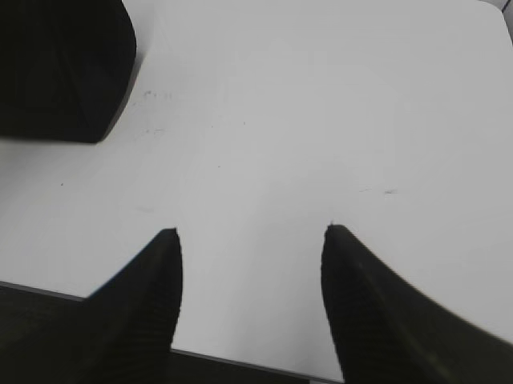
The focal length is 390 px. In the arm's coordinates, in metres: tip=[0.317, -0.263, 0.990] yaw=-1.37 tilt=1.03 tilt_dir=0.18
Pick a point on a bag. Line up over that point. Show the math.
Bag: at (60, 67)
Going straight down, the gripper lands at: (240, 371)
Offset right in the picture ~ -0.142 m
Offset up in the picture ~ 0.199 m
Picture right, in the arm's axes = (cos(yaw), sin(yaw)) = (cos(-1.37), sin(-1.37)) = (0.199, -0.980)
Picture up, in the arm's axes = (-sin(yaw), cos(yaw)) = (0.980, 0.199)
Move = offset right * picture right + offset up * picture up = -0.142 * (0.199, -0.980) + 0.199 * (0.980, 0.199) = (0.167, 0.179) m
Target = tip + move = (0.317, -0.263) + (0.167, 0.179) = (0.484, -0.084) m
Distance to move = sqrt(0.167**2 + 0.179**2) = 0.245 m
Lined up already (within 0.02 m)? 0.245 >= 0.02, so no
